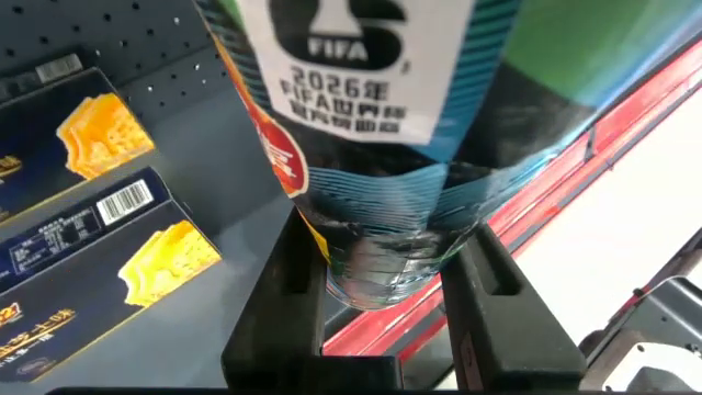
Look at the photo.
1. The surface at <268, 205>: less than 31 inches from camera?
yes
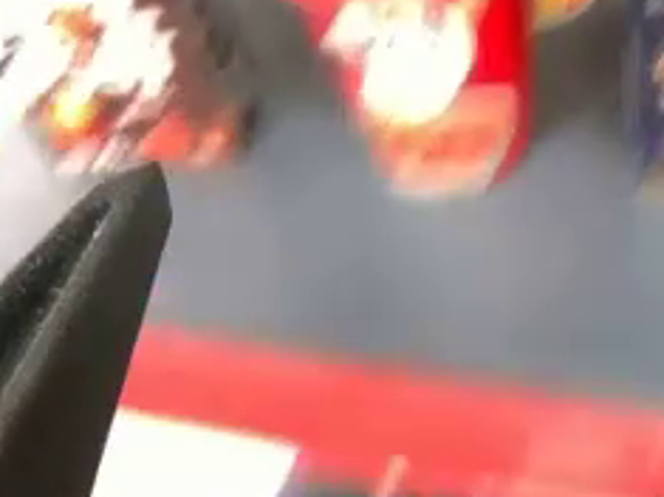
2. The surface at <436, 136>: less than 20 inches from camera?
yes
